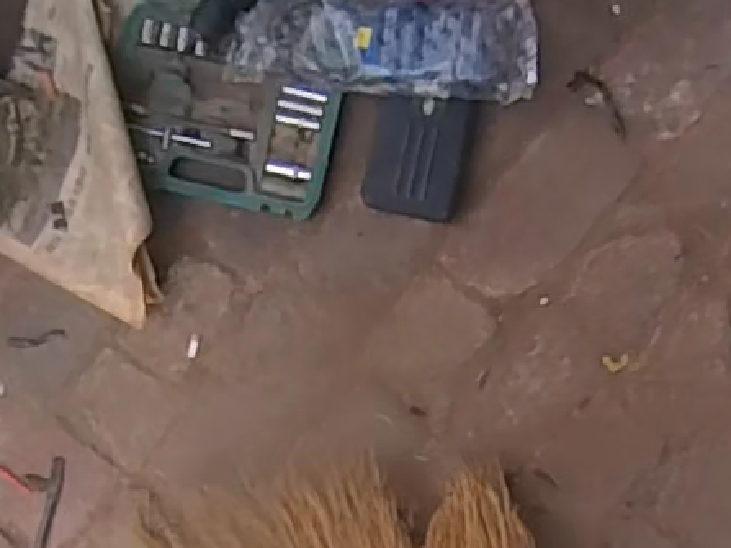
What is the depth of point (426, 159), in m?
1.009
